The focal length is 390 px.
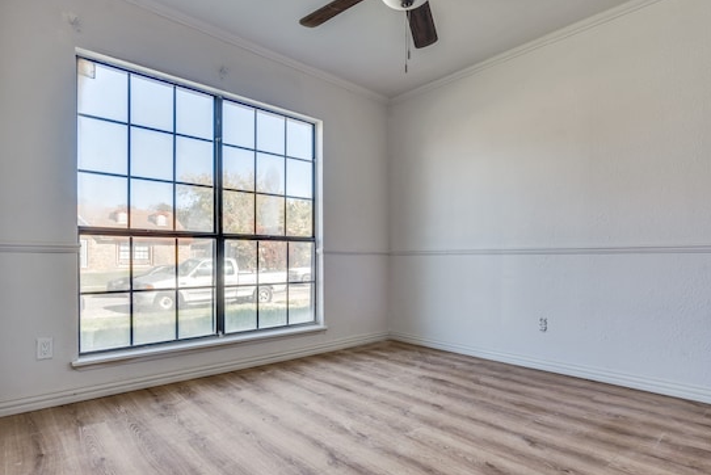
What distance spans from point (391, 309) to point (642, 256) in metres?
2.33

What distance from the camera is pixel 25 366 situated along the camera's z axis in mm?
2162

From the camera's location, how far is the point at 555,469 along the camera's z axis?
169 cm

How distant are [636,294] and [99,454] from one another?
11.1 ft

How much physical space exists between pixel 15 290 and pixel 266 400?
1.61 meters

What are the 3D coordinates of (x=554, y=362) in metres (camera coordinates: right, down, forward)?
(1.57, 1.00, 3.16)

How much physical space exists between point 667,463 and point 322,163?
3213 millimetres

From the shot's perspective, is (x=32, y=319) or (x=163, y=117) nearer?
(x=32, y=319)

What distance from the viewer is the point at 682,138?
8.87 feet

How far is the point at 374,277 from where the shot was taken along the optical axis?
169 inches

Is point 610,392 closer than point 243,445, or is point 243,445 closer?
point 243,445

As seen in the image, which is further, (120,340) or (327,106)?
(327,106)

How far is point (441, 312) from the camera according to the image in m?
3.93

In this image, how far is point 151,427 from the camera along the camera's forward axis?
6.58 ft

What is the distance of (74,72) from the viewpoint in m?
2.42

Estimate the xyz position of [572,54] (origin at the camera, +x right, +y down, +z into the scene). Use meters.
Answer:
(1.67, -1.41, 3.19)

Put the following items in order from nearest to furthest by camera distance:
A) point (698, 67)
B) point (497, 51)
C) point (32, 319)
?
point (32, 319)
point (698, 67)
point (497, 51)

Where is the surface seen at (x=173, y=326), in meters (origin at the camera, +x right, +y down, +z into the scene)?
(-1.36, 0.66, 2.83)

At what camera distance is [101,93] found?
2.58 m

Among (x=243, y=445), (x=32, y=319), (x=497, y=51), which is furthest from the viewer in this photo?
(x=497, y=51)

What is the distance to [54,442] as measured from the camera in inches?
71.0

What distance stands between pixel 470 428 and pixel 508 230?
1.93m

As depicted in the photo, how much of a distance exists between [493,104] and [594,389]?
2.44 metres
